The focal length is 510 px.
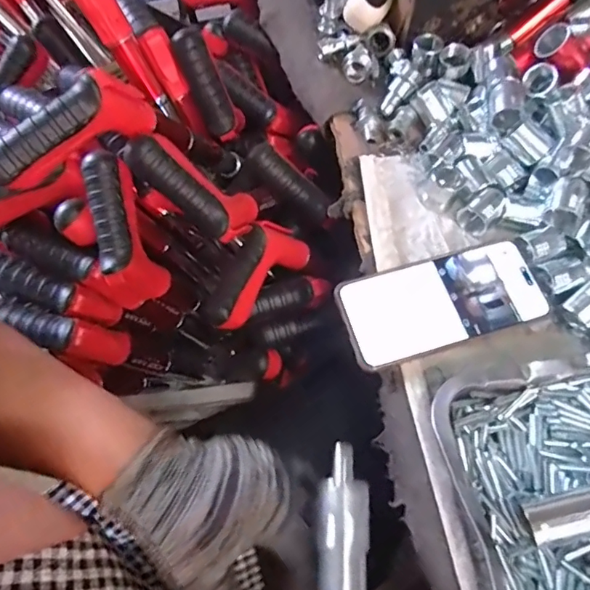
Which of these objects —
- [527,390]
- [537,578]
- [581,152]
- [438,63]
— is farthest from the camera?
[438,63]

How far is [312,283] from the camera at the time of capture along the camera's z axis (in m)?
0.519

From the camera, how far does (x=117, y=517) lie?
0.894ft

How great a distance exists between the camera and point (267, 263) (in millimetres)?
497

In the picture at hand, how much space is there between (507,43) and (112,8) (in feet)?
1.255

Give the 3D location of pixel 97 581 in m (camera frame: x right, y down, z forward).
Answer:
(-0.096, 0.138, 0.244)

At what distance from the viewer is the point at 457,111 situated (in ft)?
1.598

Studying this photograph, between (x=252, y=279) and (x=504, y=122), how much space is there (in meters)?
0.271

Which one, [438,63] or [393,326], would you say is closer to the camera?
[393,326]

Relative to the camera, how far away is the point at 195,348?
647 mm

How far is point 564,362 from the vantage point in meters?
0.366

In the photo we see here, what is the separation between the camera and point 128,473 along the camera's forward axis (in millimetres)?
275

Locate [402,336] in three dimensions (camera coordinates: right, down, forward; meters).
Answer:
(0.084, 0.032, 0.392)

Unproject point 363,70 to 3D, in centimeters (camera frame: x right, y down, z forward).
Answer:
(7.0, -22.8, 51.3)

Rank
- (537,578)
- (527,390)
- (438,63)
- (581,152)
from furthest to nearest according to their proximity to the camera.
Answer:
1. (438,63)
2. (581,152)
3. (527,390)
4. (537,578)

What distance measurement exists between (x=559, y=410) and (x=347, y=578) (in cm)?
19.7

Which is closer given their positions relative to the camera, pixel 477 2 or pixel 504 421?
pixel 504 421

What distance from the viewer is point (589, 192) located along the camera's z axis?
41.5 cm

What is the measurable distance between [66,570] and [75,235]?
0.937 feet

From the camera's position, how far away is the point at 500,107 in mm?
446

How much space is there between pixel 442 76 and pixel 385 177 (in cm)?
13.1

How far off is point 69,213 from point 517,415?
0.394 meters
